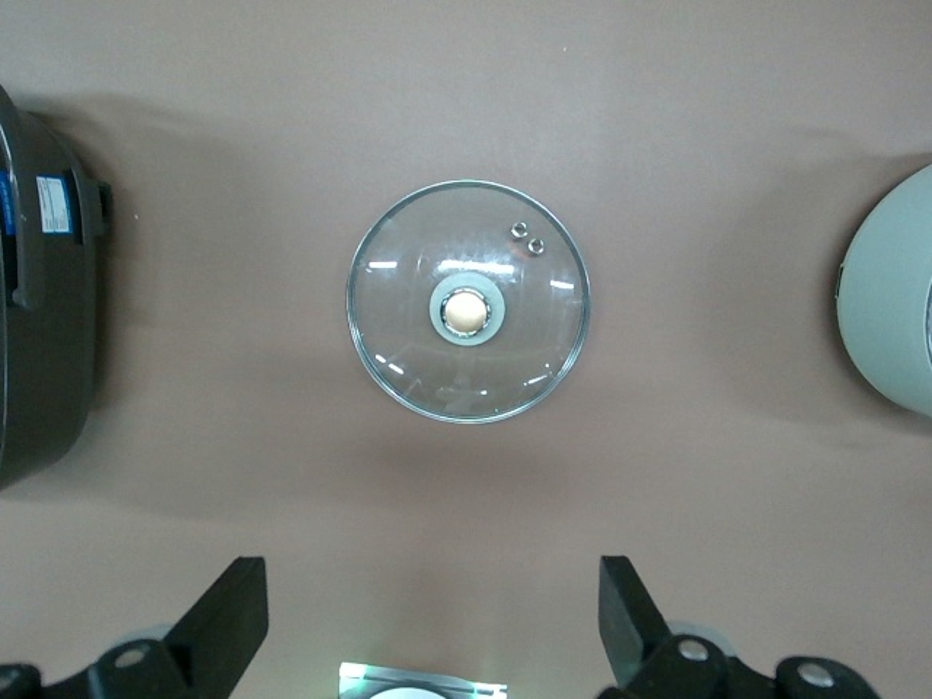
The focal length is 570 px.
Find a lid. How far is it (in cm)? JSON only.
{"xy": [468, 302], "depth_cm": 51.5}
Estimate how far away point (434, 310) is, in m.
0.531
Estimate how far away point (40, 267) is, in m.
0.441
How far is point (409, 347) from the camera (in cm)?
56.8
